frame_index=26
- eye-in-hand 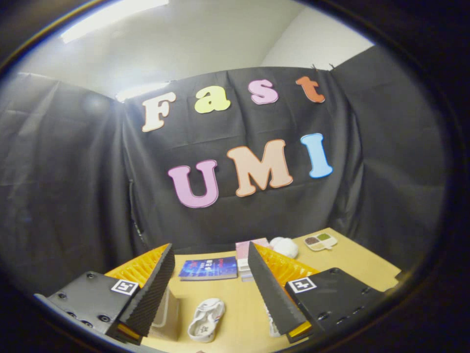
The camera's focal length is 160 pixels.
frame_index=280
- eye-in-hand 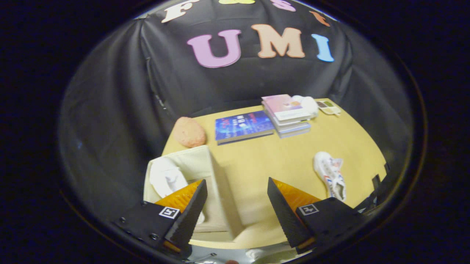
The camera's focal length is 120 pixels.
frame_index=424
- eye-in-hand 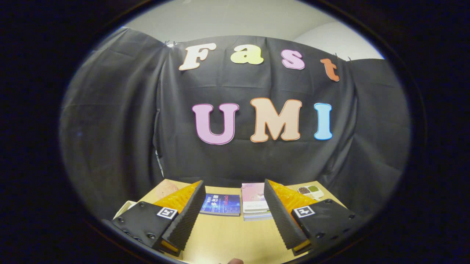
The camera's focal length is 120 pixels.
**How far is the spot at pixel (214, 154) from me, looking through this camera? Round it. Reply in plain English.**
The depth is 81 cm.

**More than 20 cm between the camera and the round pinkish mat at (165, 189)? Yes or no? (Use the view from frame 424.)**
yes

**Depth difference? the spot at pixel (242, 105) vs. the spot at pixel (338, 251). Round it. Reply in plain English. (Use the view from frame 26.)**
Roughly 40 cm.

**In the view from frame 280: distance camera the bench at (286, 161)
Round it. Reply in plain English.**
Close to 42 cm.

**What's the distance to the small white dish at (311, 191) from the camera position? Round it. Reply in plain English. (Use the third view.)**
The small white dish at (311, 191) sits about 58 cm away.

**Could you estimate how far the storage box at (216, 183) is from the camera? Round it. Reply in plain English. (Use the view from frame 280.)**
Close to 22 cm.

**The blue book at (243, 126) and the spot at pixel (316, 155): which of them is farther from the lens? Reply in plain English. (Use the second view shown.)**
I'd go with the blue book at (243, 126).

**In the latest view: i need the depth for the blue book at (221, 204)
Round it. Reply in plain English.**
It's roughly 50 cm from the lens.

